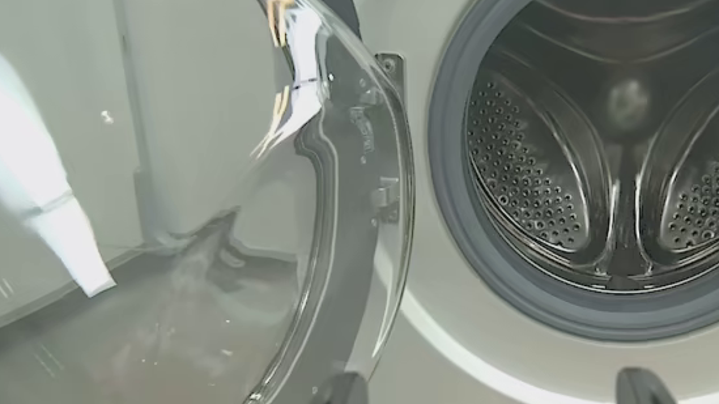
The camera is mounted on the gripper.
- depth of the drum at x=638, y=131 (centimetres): 75.7
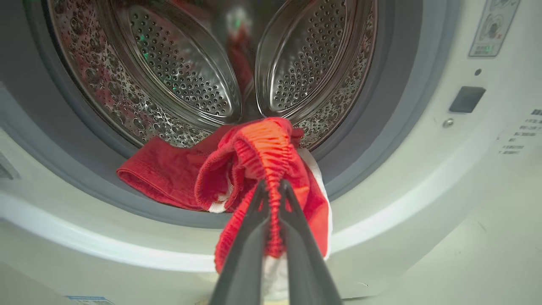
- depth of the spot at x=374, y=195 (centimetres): 21.6
